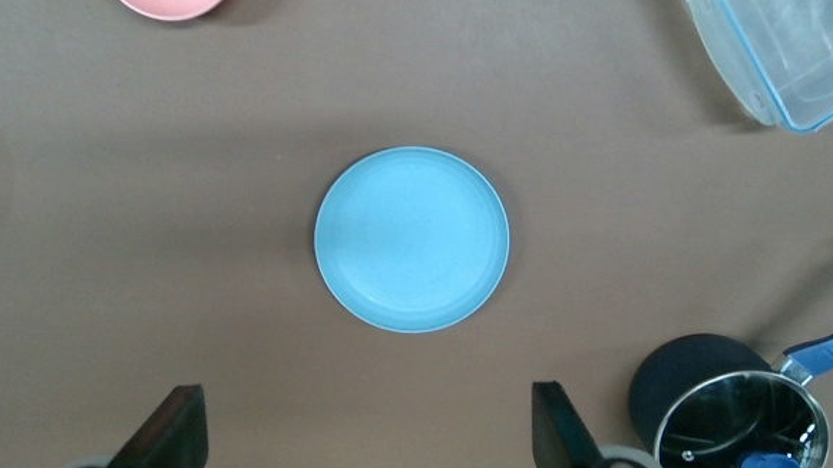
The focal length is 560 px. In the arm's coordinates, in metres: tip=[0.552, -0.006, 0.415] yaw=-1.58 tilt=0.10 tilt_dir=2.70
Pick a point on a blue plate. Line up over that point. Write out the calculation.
Blue plate: at (412, 228)
Going straight down, the gripper lands at: (410, 161)
Offset right in the image: about 0.000 m
Offset up in the image: about -0.073 m
Image right, in the arm's axes = (cos(yaw), sin(yaw)) = (cos(-1.58), sin(-1.58)) = (-0.009, -1.000)
Image up, in the arm's axes = (-sin(yaw), cos(yaw)) = (1.000, -0.009)
Move = offset right * image right + offset up * image up = 0.000 * (-0.009, -1.000) + (-0.073) * (1.000, -0.009) = (-0.073, 0.001) m
New position = tip + move = (0.552, -0.006) + (-0.073, 0.001) = (0.479, -0.005) m
Distance to move = sqrt((-0.073)^2 + 0.001^2) = 0.073 m
Lined up before the move (within 0.02 m)? 0.073 >= 0.02, so no
